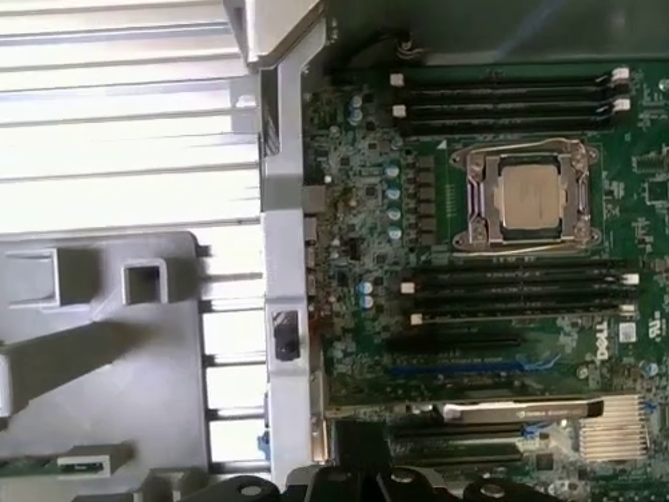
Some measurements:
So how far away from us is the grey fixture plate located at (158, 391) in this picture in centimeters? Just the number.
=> 36.7
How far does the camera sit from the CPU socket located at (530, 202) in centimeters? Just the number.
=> 35.8
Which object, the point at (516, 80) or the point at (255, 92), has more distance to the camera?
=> point at (516, 80)
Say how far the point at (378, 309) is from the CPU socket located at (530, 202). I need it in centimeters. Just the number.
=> 12.5
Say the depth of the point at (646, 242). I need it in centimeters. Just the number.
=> 36.4
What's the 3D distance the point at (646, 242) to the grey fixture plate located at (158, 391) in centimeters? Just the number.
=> 35.6
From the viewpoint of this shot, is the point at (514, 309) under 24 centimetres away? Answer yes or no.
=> No.
